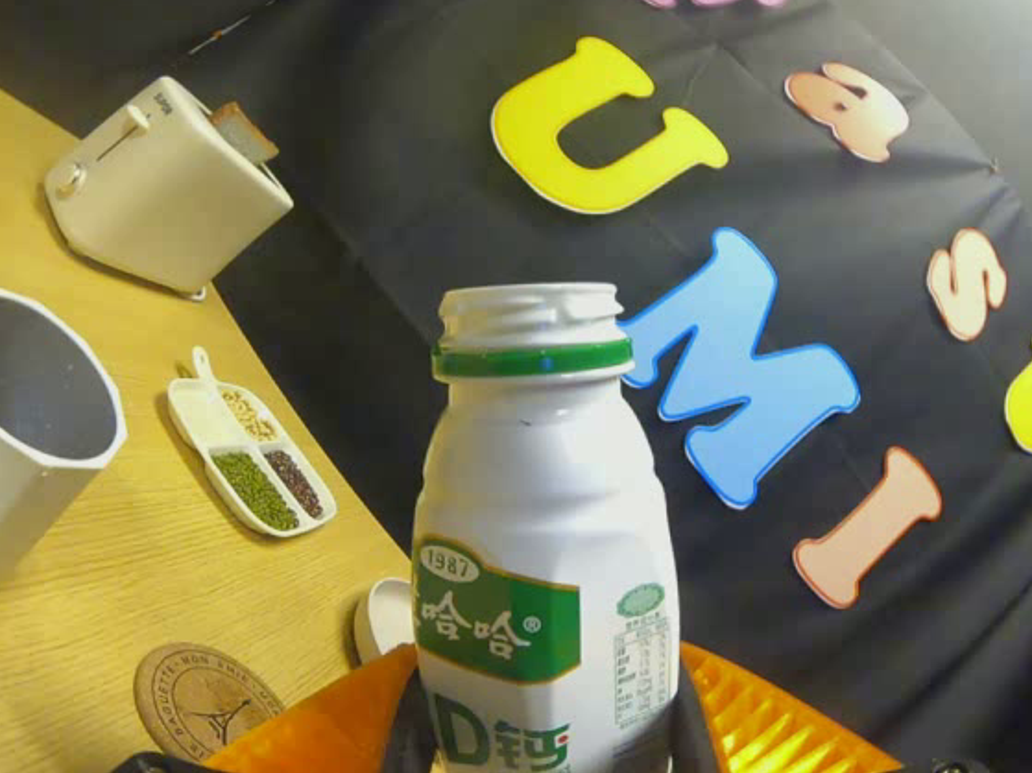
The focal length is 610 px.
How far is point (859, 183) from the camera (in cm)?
88.0
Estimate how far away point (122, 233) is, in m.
0.529
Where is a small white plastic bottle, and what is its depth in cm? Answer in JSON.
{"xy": [543, 576], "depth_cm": 9.3}
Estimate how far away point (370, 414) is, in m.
0.814
